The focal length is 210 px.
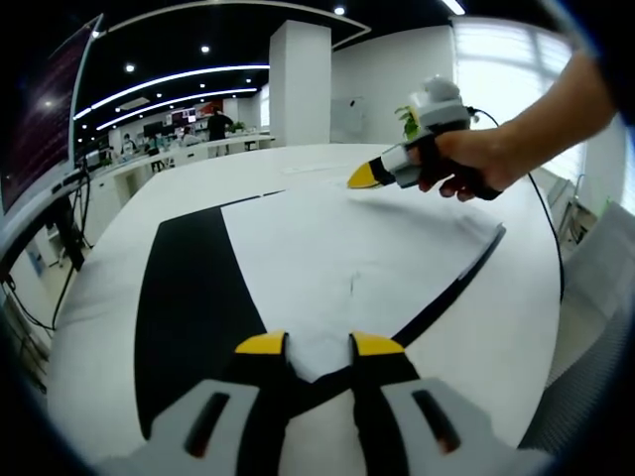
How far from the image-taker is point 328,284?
0.161 m

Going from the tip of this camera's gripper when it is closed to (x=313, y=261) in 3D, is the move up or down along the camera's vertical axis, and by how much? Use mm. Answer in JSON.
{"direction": "up", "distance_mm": 37}

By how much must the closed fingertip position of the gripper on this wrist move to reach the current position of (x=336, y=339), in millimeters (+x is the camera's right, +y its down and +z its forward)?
(7, 5, 3)

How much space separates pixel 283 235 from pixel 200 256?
0.310ft

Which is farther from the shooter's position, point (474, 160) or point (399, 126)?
point (399, 126)

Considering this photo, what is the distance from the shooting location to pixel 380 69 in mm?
2363

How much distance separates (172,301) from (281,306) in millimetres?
98

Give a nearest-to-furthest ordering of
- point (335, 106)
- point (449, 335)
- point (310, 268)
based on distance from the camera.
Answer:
point (449, 335), point (310, 268), point (335, 106)

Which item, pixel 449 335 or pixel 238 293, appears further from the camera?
pixel 238 293

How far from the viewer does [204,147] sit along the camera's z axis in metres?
1.812

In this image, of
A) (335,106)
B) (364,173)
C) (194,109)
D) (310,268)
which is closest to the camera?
(310,268)

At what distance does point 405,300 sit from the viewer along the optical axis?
0.461 ft

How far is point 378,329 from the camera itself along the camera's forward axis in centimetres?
12.3

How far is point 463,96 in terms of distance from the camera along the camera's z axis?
156.5 centimetres

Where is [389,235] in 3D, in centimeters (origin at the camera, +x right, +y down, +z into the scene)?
(7.6, -0.2, 21.8)

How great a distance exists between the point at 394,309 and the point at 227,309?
122mm

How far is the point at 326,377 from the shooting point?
9.9 centimetres

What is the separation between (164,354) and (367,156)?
820mm

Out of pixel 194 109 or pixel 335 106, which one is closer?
pixel 335 106

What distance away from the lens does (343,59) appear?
111.89 inches

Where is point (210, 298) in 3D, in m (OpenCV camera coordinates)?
(-0.088, 0.050, 0.147)

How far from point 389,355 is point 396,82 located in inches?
131.48

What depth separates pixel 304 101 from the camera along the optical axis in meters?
2.417

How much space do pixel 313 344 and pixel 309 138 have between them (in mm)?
3010

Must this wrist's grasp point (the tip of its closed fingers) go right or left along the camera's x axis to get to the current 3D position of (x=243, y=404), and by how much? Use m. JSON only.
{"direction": "left", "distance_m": 0.027}

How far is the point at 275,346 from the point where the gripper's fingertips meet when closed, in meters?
0.037

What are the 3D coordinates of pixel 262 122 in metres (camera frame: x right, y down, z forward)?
(-1.787, -3.622, 5.682)
